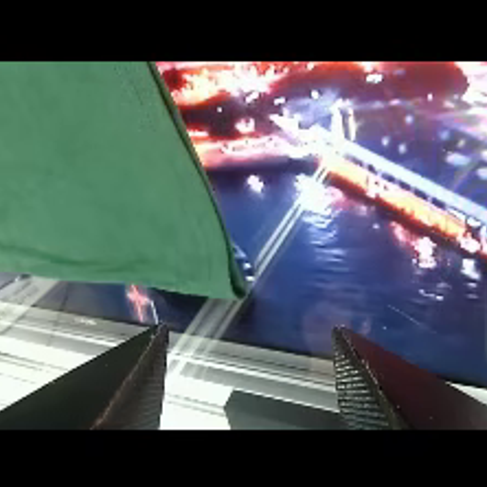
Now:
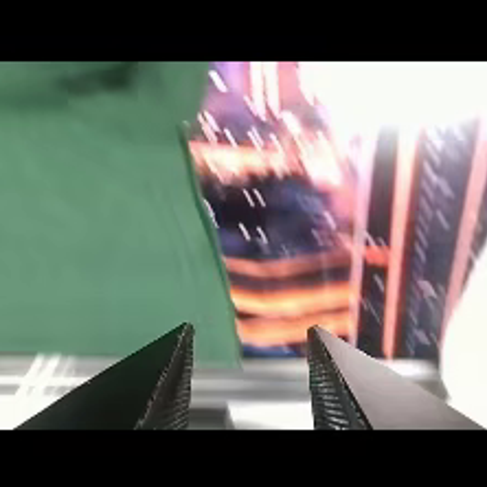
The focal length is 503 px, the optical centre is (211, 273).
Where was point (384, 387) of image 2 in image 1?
on the gripper
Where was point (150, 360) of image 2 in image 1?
on the gripper
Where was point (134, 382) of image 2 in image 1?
on the gripper
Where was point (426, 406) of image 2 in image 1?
on the gripper
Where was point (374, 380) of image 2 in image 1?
on the gripper
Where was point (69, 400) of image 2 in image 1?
on the gripper
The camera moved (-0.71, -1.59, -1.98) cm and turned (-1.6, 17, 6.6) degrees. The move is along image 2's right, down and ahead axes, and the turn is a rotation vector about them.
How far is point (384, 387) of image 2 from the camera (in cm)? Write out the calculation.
In image 1: it moves with the camera, so can't triangulate
Estimated depth: about 12.5 cm
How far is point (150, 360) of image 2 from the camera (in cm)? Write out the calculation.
In image 1: it moves with the camera, so can't triangulate
Estimated depth: about 13.9 cm
